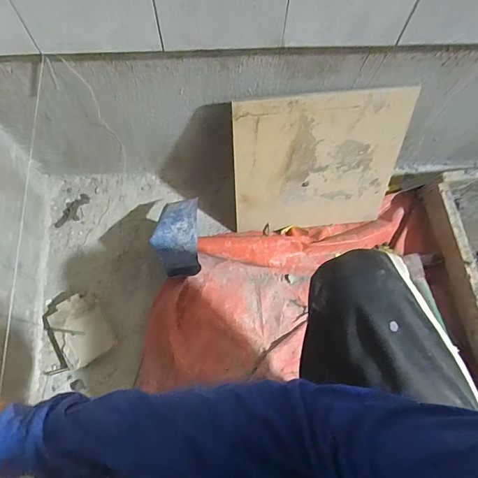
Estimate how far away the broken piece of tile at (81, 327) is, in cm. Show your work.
Edge pixels: (65, 298), (95, 359)
Physical size ≈ 12.6 cm
Apparent size = √((95 − 65)² + (359 − 298)²) = 68 px
Focal length ≈ 390 px
Distance = focal length × physical size ÷ apparent size = 390 × 12.6 ÷ 68 = 72.3 cm
